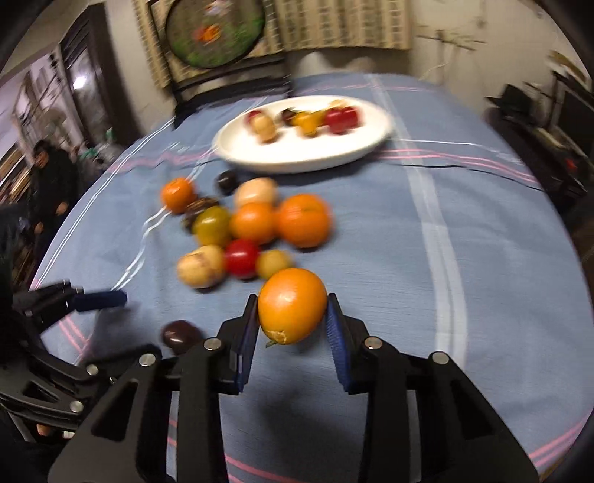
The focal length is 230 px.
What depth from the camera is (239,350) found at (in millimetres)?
75

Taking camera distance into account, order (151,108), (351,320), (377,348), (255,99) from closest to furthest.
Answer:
1. (377,348)
2. (351,320)
3. (255,99)
4. (151,108)

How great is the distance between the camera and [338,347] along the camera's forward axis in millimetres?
81

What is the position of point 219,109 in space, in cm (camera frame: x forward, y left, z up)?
(53.2, 20.8, 37.1)

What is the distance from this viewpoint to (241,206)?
21.8 cm

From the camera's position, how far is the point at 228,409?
11.6cm

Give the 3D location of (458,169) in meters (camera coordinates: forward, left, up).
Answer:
(0.218, -0.203, 0.090)

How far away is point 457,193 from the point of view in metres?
0.199

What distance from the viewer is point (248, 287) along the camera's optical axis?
0.579 ft

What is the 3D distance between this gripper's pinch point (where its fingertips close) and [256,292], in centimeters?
5.3

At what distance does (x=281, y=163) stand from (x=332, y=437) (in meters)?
0.238

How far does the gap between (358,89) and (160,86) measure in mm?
1318

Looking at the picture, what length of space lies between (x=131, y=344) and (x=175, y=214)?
0.165 meters

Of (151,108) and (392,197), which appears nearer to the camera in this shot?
(392,197)

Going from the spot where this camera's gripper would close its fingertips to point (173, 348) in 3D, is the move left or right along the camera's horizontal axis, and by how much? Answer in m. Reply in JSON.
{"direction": "left", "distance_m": 0.085}

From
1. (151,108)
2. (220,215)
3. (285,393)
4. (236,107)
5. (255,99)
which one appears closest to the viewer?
(285,393)

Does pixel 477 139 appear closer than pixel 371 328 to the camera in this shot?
No

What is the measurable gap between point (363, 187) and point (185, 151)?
0.352 m

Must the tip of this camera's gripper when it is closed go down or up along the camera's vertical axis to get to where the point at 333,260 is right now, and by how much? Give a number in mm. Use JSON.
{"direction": "up", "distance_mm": 23}

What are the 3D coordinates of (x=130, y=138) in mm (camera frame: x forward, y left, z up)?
(1247, 1221, 777)

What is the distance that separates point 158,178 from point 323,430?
0.384m

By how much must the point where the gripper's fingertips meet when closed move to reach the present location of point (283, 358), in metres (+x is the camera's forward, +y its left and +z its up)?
(0.008, 0.008, -0.040)

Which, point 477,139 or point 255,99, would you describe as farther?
point 255,99

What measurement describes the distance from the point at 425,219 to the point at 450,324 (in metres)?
0.102

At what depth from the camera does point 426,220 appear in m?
0.187

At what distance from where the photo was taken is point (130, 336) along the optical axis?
6.16 inches

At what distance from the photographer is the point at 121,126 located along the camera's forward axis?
1.141 m
